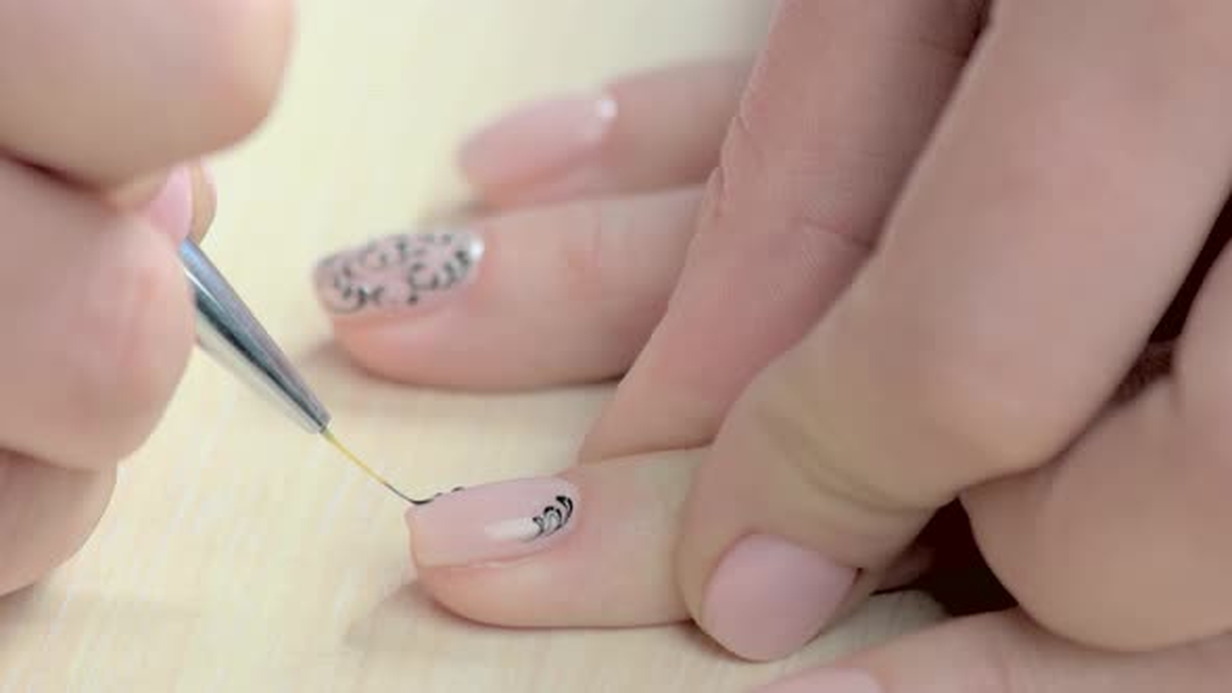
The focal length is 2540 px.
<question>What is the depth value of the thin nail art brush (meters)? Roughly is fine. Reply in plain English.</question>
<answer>The thin nail art brush sits 0.20 m from the camera.</answer>
